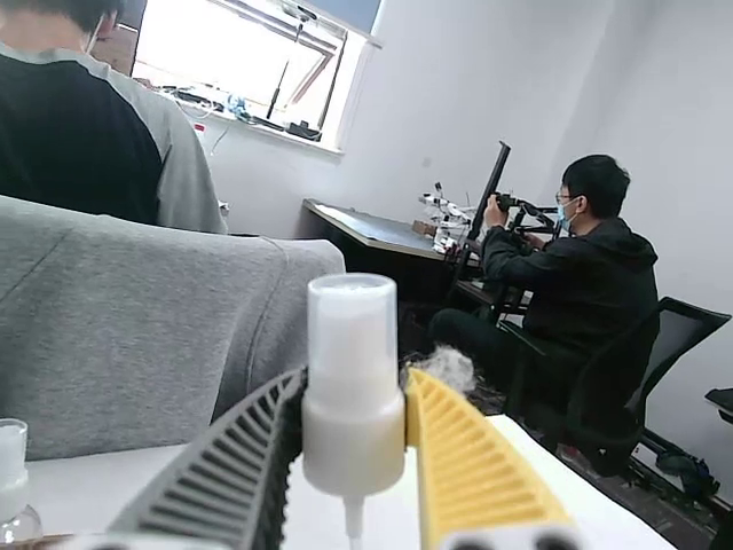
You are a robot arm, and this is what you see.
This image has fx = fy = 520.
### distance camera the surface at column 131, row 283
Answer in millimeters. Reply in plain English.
In camera coordinates, the surface at column 131, row 283 has a depth of 427 millimeters.

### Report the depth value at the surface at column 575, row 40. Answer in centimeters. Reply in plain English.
The surface at column 575, row 40 sits 289.5 centimeters from the camera.

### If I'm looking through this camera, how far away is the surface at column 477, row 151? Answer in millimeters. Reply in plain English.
Along the camera's viewing axis, the surface at column 477, row 151 is 3057 millimeters out.

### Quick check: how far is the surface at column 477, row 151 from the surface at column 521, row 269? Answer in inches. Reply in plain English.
From the surface at column 477, row 151 to the surface at column 521, row 269 it is 60.9 inches.

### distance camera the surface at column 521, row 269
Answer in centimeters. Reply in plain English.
Relative to the camera, the surface at column 521, row 269 sits at a depth of 169.4 centimeters.

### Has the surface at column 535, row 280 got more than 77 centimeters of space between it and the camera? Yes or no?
Yes

